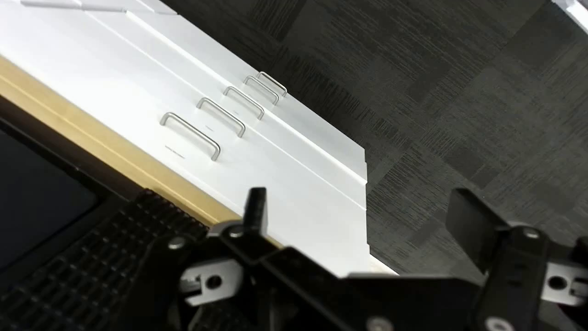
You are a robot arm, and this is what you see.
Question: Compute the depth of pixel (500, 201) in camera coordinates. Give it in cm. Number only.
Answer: 130.7

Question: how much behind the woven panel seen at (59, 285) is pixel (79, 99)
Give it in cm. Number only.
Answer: 21.3

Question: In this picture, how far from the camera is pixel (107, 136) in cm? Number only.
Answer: 46.5

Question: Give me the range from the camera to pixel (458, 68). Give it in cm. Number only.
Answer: 116.4

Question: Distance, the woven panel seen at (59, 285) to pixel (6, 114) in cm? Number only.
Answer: 29.1

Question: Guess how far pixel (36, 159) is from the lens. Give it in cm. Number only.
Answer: 41.5

